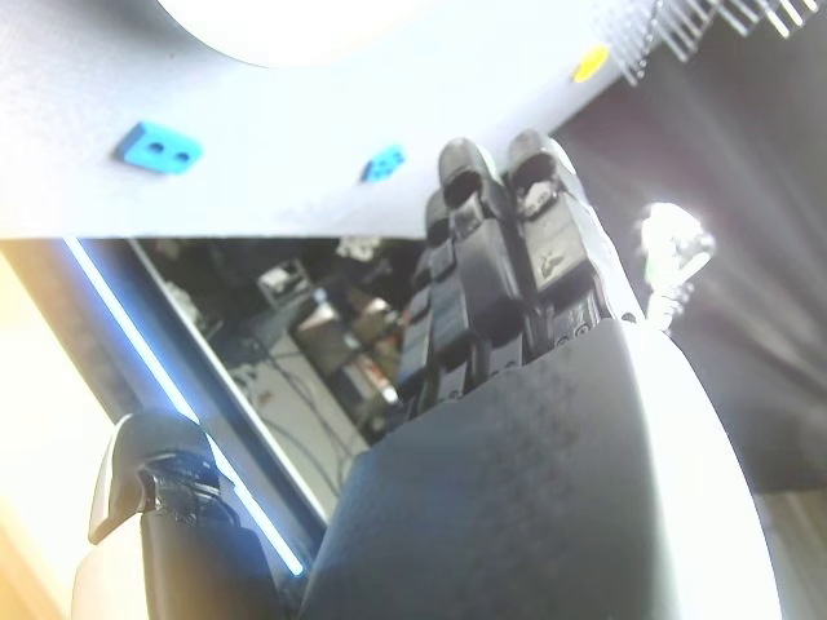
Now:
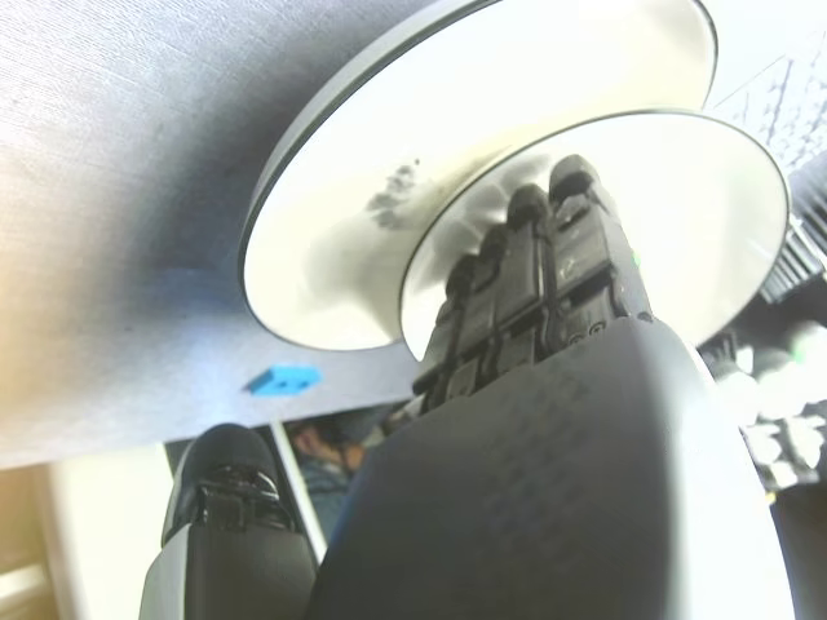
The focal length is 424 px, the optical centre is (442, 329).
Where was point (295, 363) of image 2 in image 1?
[169, 120]
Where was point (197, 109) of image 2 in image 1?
out of view
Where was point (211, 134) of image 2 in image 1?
out of view
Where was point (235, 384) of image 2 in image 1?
[102, 140]
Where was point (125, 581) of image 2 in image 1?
[31, 448]
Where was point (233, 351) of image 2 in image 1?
[89, 70]
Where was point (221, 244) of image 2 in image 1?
out of view
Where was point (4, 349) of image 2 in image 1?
out of view
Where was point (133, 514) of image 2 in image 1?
[20, 383]
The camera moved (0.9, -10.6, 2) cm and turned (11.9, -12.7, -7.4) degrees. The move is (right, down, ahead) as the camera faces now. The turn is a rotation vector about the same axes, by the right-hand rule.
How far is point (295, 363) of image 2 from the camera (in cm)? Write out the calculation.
In image 1: (169, 120)
Lens distortion: small
With the camera's turn undone = (169, 120) rotated by (-11.9, 12.7, 7.4) degrees = (320, 213)
Parallax in y = 213 - 363 = -150 px
Pixels from centre = 213 - 329 = -116 px
Depth = (focal length * move down - pixels from centre * move ahead) / parallax = (424 * (-10.6) - (-116) * 2) / (-150) = (-4494.4 - (-232)) / (-150) = -4262.4 / (-150) = 28.4 cm
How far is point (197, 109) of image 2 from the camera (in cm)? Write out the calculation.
In image 1: out of view, so can't triangulate
Estimated depth ≈ 10.8 cm
